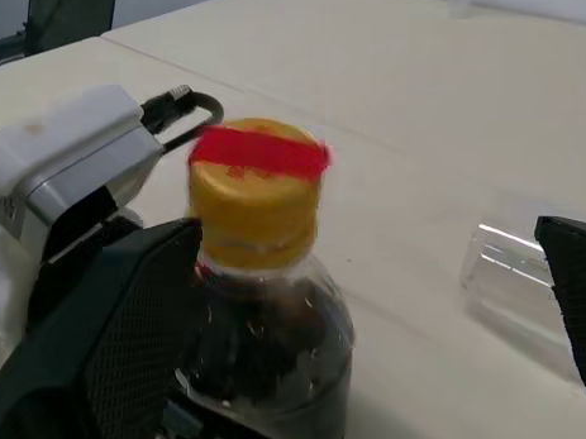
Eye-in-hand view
[request] How far into the scene is the point at (241,400), counting from the camera (millimetres)? Use a full sentence.
[reply] The point at (241,400) lies at roughly 125 mm from the camera.
[request] How much distance separates the camera from the point at (471,14) (millimetres)? Use a full sentence.
[reply] The scene depth at the point at (471,14) is 627 mm.
[request] Can you tell how far the point at (17,302) is from the camera (millimetres)? Use a full sentence.
[reply] The distance between the camera and the point at (17,302) comes out to 154 mm.
[request] distance between the point at (17,302) and the point at (76,304) (millimetres)? Use a full sentence.
[reply] The 3D distance between the point at (17,302) and the point at (76,304) comes to 104 mm.
[request] Kindly provide the distance between the point at (471,14) and the point at (241,400). Answer in millimetres. Use a full sentence.
[reply] Between the point at (471,14) and the point at (241,400), the distance is 640 mm.
[request] Do you think the point at (29,276) or the point at (238,270) is closer to the camera? Use a full sentence.
[reply] Between the point at (29,276) and the point at (238,270), the one more in the foreground is the point at (238,270).
[request] Give the depth of the point at (76,304) relative to the camera. Answer in millimetres. Use a full sentence.
[reply] The point at (76,304) has a depth from the camera of 67 mm.
